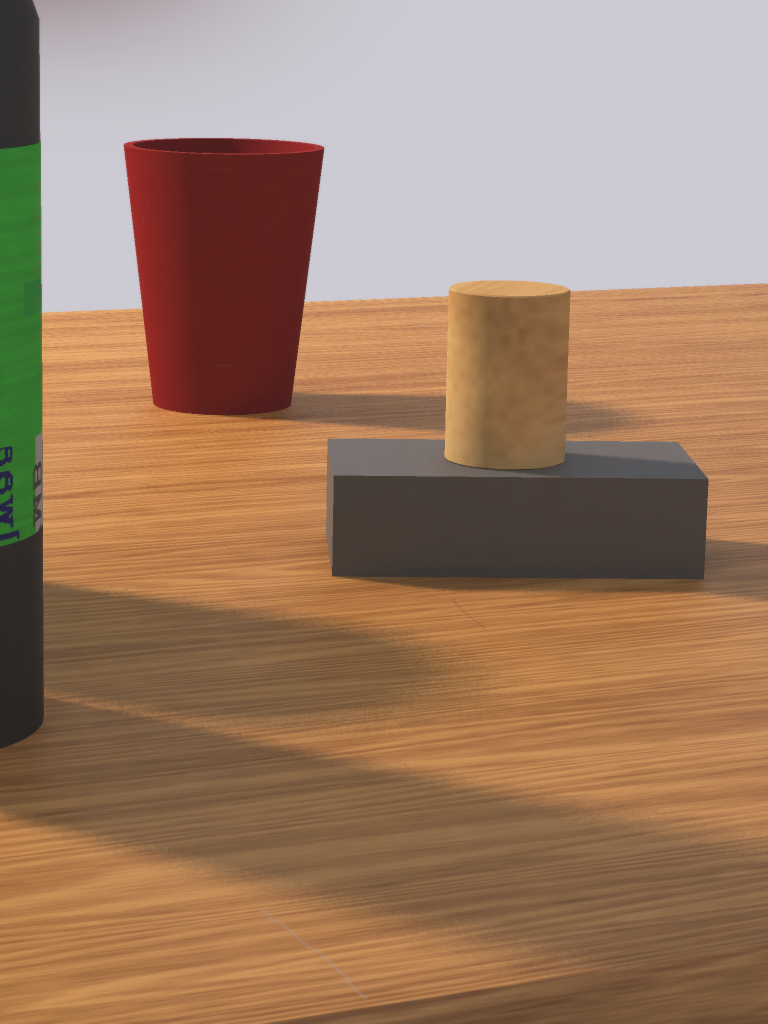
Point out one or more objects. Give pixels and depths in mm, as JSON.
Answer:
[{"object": "cylinder", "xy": [507, 374], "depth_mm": 669}, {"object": "block", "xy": [515, 513], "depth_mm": 669}]

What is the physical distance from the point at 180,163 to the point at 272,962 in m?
0.477

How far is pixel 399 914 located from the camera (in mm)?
442

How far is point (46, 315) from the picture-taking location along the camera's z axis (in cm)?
109.8

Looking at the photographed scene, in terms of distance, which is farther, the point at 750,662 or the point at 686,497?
the point at 686,497

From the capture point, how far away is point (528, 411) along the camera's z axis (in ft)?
2.204

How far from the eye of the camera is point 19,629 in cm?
52.6

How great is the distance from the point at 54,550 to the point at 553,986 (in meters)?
0.303

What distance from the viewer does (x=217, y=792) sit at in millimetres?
502

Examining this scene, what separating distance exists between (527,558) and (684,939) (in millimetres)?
244

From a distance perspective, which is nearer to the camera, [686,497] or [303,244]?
[686,497]

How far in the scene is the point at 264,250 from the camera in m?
0.871

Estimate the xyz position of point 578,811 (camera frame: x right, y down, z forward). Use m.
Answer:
(0.035, 0.054, 0.496)

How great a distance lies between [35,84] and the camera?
51.4cm

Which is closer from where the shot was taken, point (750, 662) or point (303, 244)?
point (750, 662)

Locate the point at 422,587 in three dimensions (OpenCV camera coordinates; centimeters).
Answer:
(0.9, 1.8, 66.1)

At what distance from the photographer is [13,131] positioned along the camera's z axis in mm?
506

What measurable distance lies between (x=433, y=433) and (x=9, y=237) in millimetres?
364
